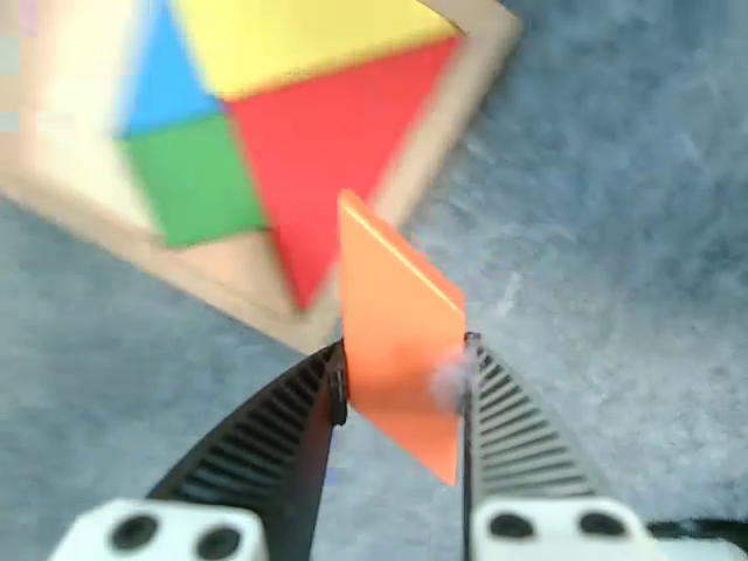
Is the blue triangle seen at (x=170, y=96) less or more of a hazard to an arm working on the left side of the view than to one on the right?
more
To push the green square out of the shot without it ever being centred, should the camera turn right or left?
right
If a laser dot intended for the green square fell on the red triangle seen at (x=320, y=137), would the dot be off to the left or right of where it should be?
right
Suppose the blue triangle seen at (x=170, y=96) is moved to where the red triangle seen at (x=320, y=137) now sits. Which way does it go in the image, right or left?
right
